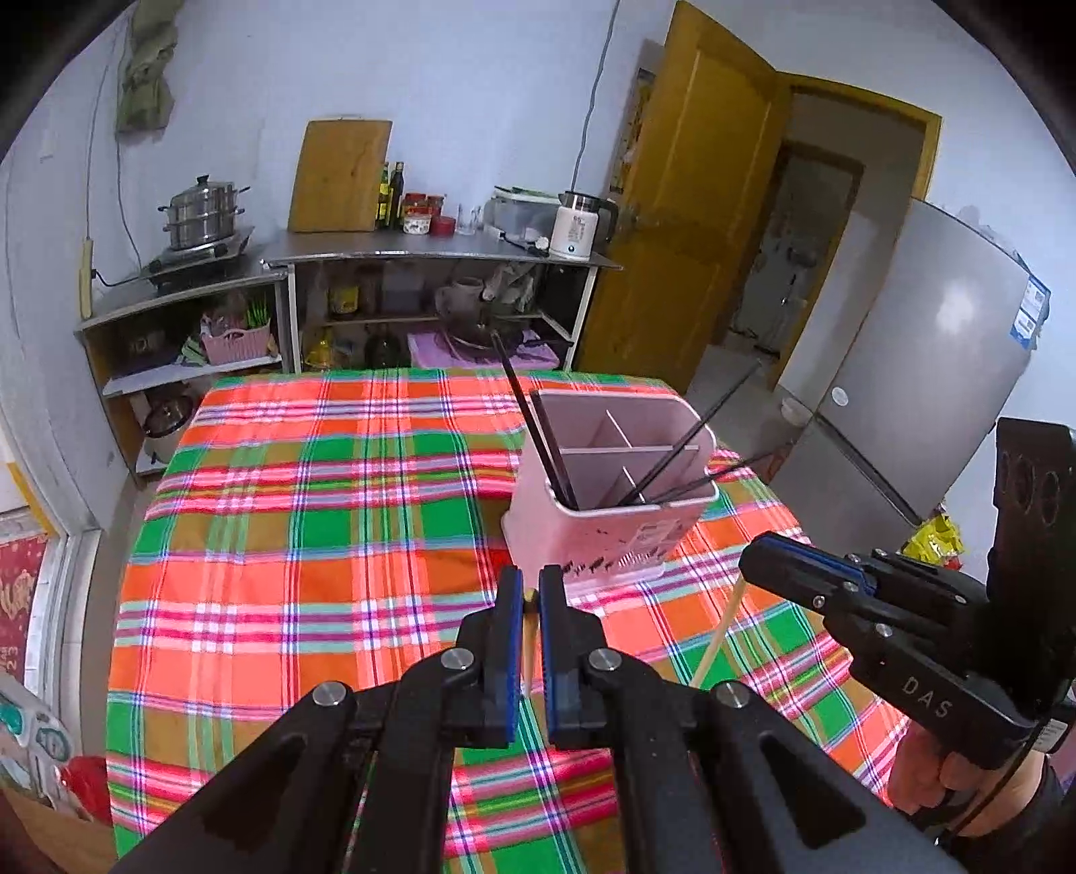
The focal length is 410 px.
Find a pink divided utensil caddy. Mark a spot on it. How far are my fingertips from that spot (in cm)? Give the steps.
Where the fingertips would meet: at (532, 577), depth: about 13.1 cm
Pink divided utensil caddy: at (584, 426), depth: about 33.9 cm
Forward = object depth - fingertip depth = 33.9 - 13.1 = 20.8 cm
Right of the fingertips: about 4.3 cm
Down from the fingertips: about -7.1 cm
Distance = sqrt(forward^2 + right^2 + down^2) = sqrt(20.8^2 + 4.3^2 + (-7.1)^2) = 22.4 cm
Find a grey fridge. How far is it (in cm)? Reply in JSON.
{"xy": [857, 447], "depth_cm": 91.5}
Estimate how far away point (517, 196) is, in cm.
123.7
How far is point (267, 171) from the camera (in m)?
0.937
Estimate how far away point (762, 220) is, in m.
2.534
